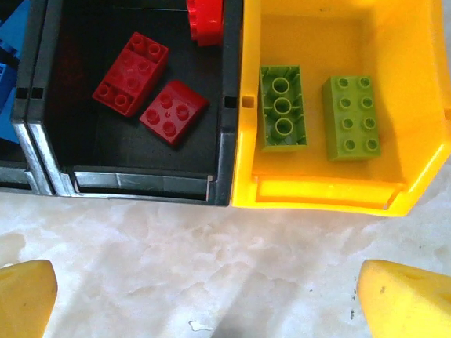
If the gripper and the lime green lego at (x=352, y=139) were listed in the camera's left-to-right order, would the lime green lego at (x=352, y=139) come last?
yes
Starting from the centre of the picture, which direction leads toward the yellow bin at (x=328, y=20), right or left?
right
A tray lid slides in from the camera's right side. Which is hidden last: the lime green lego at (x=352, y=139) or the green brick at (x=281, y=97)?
the green brick
